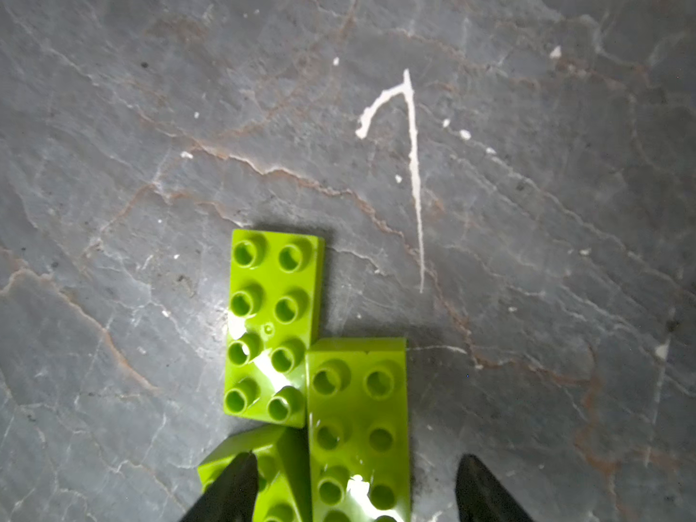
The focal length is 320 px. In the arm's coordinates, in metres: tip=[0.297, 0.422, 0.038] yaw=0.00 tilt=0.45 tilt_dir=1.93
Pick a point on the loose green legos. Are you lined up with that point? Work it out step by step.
Loose green legos: pixel (359, 446)
Going straight down, the gripper lands at: (358, 457)
Error right in the image ≈ 0.001 m
Error up in the image ≈ 0.004 m
Image right, in the arm's axes = (cos(yaw), sin(yaw)) = (cos(0.00), sin(0.00)) = (1.000, 0.000)
Image up, in the arm's axes = (-sin(yaw), cos(yaw)) = (0.000, 1.000)
Move = error right · image right + error up · image up = 0.001 · (1.000, 0.000) + 0.004 · (0.000, 1.000) = (0.001, 0.004) m
New position = tip + move = (0.297, 0.422) + (0.001, 0.004) = (0.298, 0.426) m
Length of the move = √(0.001² + 0.004²) = 0.004 m
Lined up (within 0.02 m)? 0.004 < 0.02, so yes
